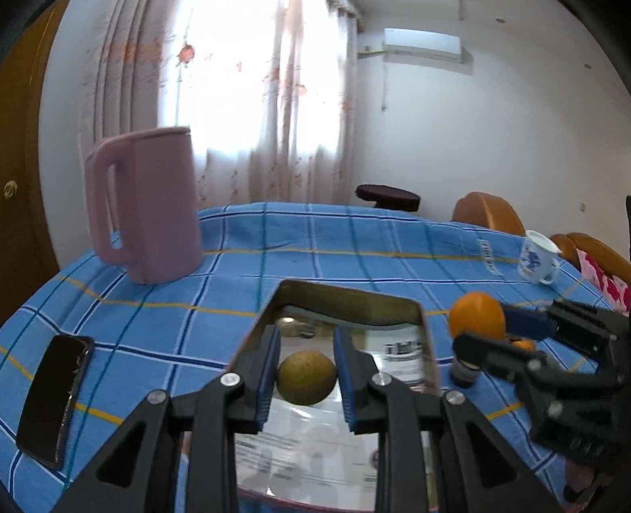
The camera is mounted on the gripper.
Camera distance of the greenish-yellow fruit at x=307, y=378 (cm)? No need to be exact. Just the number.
9
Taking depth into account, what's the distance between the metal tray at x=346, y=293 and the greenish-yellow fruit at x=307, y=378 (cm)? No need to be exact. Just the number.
16
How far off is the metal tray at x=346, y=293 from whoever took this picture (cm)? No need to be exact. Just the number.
24
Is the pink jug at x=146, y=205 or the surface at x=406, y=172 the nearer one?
pink jug at x=146, y=205
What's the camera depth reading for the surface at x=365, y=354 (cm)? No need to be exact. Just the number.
9
